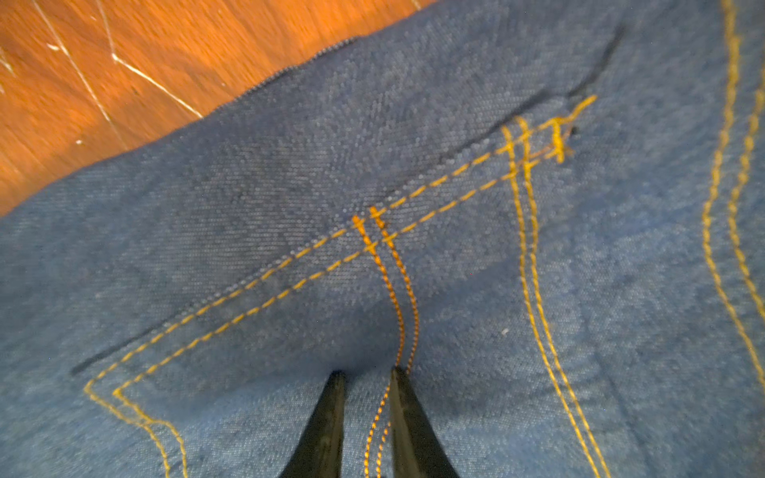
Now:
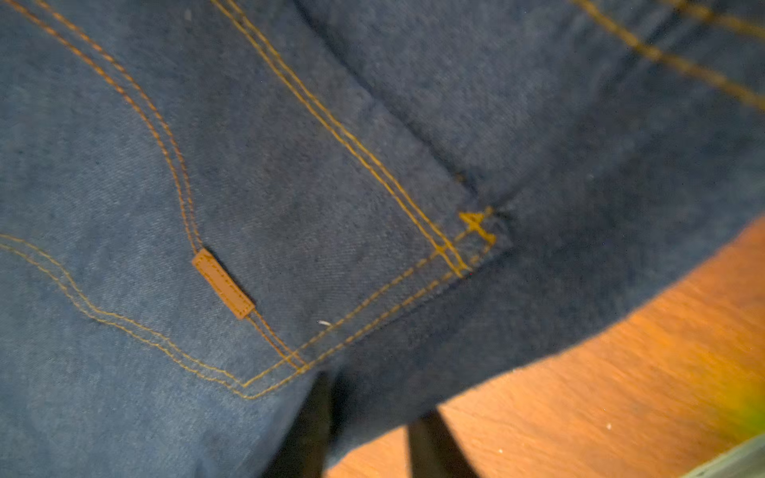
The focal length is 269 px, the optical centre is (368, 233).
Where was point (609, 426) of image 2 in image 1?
out of view
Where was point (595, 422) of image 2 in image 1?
out of view
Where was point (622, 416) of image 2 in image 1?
out of view
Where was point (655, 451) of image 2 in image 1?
out of view
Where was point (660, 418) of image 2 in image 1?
out of view
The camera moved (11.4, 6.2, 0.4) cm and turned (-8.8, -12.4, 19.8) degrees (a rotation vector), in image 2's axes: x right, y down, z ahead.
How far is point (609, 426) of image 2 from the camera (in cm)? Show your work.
In image 1: out of view, so can't triangulate
Depth by eye ≈ 10.8 cm
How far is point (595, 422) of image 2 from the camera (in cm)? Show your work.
In image 1: out of view, so can't triangulate
Depth by eye ≈ 10.9 cm
